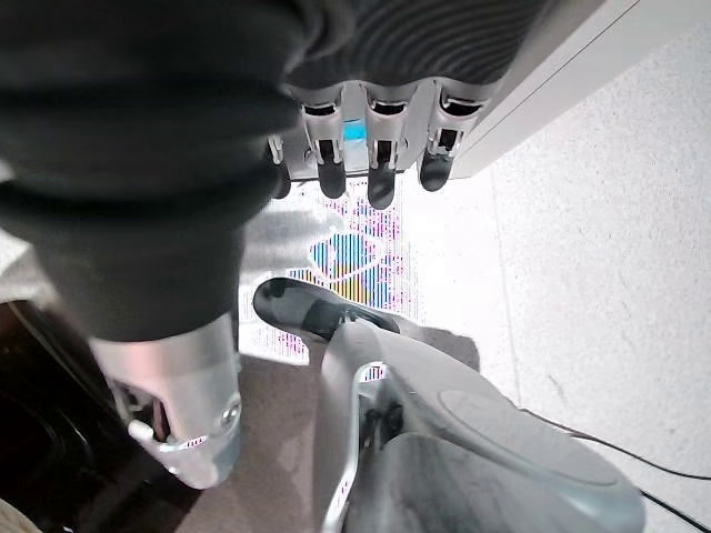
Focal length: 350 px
Estimate the distance from the camera to point 176,354. Use a full sentence.

Point 176,354 has a depth from the camera of 3.9 inches.

Checking: how far is point 592,163 from my camera right now? Use a full sentence.

The range from the camera to point 592,163 is 20.8 inches.

distance camera point 116,372
Use a full sentence.

From the lens, point 116,372 is about 3.8 inches away.

Report the depth value at point 256,140. Use a full sentence.

As far as I can tell, point 256,140 is 2.4 inches from the camera.

From where this photo was taken, how far away is point 380,59? Use a full sentence.

From the lens, point 380,59 is about 2.9 inches away.

What's the depth to point 669,388? Use a full sentence.

The range from the camera to point 669,388 is 20.9 inches.

Is point 64,272 in excess of 5 inches from the lens? Answer yes or no.

No.

